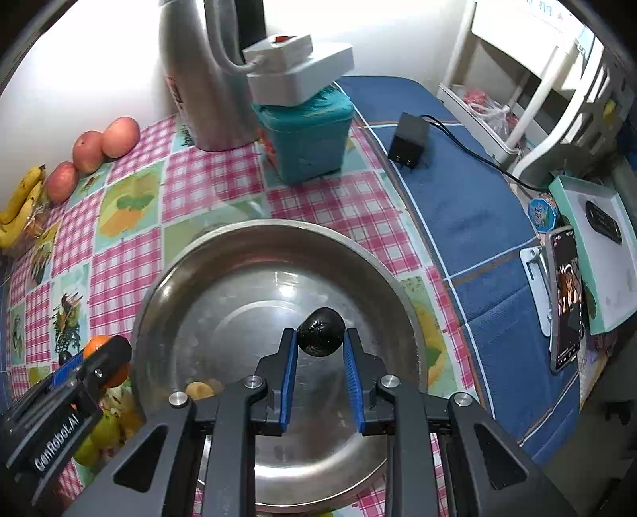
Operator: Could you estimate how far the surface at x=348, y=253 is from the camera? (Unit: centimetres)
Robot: 18.5 centimetres
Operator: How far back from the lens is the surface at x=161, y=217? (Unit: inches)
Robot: 9.0 inches
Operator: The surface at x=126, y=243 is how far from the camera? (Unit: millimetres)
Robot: 218 millimetres
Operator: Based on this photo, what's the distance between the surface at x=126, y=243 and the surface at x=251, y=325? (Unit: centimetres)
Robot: 18.5 centimetres
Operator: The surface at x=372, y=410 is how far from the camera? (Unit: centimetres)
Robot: 6.6 centimetres
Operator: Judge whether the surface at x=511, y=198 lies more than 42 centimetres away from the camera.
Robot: no
